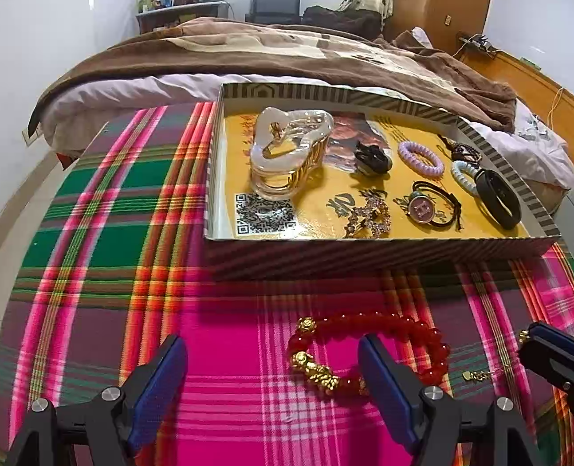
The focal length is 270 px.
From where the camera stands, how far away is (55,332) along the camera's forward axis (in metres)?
0.104

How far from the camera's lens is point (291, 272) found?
14.0cm

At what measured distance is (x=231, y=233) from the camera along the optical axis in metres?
0.162

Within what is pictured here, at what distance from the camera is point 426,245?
0.135 m

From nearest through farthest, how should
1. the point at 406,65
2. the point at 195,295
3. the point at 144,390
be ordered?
the point at 144,390
the point at 195,295
the point at 406,65

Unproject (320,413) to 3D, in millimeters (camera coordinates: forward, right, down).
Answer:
(101, 16, 79)

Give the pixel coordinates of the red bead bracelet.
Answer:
[401,326]

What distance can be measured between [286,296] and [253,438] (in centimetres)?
7.3

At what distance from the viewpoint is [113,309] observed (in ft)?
0.397

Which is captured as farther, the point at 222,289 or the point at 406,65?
the point at 406,65

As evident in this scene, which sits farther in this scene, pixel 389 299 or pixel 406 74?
pixel 406 74

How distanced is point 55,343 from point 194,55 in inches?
30.54

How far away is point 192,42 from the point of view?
0.654 meters

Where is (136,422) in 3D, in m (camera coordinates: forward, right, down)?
(0.056, -0.044, 0.054)

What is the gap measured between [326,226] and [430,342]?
0.094 m

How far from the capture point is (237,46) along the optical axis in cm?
73.3

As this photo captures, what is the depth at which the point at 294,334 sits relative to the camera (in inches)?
4.78
